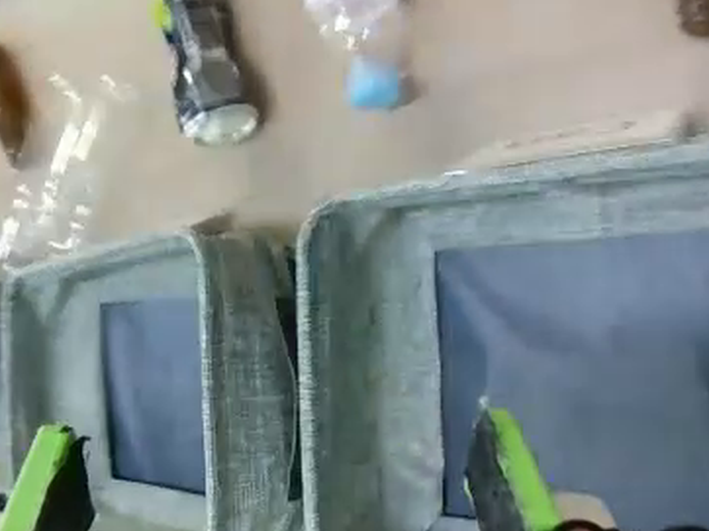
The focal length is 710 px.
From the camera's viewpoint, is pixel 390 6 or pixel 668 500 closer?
pixel 668 500

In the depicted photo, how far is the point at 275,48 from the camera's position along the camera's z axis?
0.491 metres

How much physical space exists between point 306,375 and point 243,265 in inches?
3.57

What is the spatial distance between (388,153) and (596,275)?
0.151 meters

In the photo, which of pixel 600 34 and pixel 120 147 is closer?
pixel 600 34

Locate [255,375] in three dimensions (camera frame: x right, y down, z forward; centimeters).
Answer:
(-5.8, 6.5, 41.4)

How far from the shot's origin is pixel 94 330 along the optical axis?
2.004 ft

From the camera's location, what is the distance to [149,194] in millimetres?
579

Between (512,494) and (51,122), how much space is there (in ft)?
2.204

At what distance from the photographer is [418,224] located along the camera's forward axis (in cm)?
41.3

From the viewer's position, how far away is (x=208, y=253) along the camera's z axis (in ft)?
1.330

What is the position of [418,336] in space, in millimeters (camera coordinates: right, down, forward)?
(38, 42, 419)

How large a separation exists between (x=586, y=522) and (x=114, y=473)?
57.0 cm

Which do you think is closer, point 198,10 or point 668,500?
point 668,500

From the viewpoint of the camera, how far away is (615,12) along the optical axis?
348 mm

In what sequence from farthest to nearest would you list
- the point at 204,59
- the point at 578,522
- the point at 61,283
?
the point at 61,283, the point at 204,59, the point at 578,522

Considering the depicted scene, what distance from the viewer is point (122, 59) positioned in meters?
0.598

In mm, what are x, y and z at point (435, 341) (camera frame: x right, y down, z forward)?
(48, 45, 415)

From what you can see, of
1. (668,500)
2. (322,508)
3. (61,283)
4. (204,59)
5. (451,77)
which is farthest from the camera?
(61,283)

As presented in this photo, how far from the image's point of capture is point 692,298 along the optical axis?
330 mm

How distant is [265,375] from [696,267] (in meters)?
0.250

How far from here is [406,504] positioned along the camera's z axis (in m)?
0.418

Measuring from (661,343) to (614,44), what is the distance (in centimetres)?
15.7
